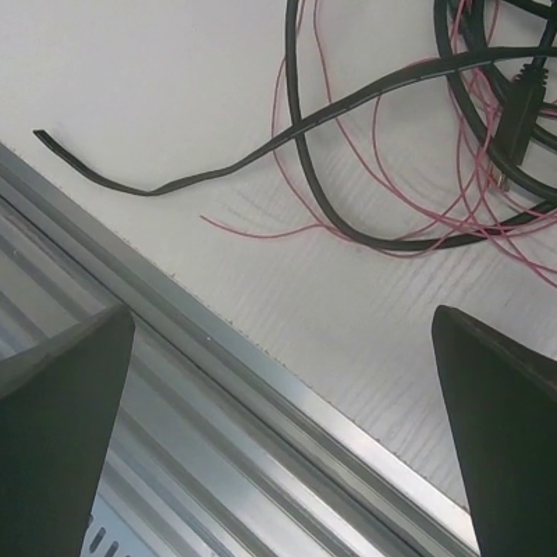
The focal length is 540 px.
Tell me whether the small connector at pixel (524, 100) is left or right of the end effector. right
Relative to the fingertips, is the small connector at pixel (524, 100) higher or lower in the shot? higher
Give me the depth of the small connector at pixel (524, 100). 0.226 meters
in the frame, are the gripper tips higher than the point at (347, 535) yes
